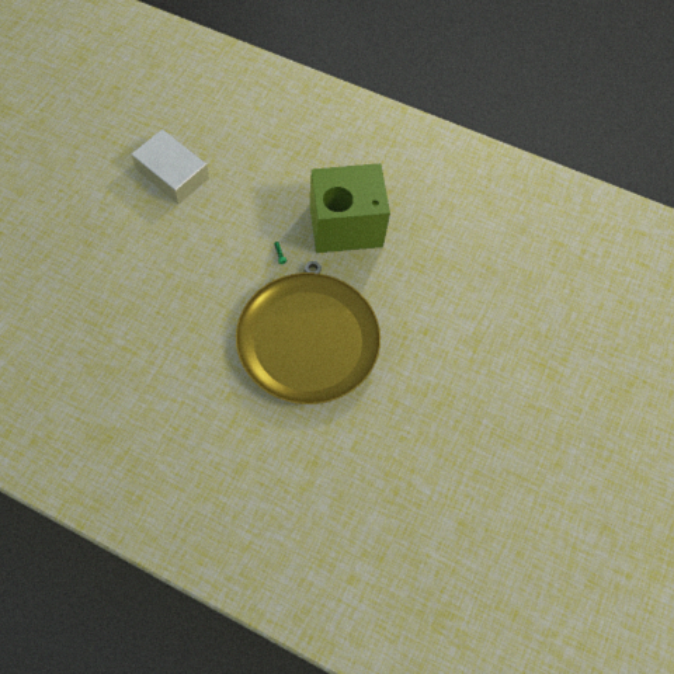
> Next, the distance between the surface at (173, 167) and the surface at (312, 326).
approximately 24 centimetres
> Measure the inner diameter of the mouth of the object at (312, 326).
approximately 14 centimetres
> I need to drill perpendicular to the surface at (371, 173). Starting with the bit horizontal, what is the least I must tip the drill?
approximately 90°
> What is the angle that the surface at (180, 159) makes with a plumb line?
approximately 90°
